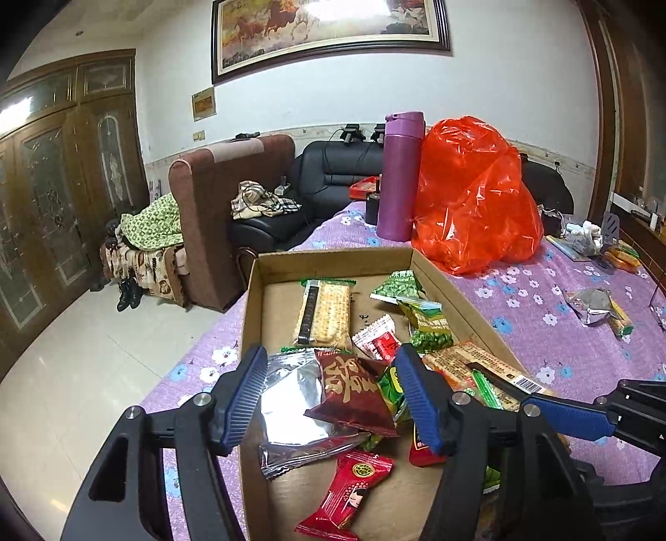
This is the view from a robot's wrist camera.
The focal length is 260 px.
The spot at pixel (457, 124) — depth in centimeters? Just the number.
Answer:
32.2
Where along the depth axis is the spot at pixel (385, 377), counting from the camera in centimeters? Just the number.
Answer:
15.7
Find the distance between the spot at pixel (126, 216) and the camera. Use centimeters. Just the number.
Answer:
147.5
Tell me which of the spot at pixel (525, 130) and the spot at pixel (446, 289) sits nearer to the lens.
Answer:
spot at pixel (446, 289)
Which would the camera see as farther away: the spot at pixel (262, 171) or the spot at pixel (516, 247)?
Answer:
spot at pixel (262, 171)
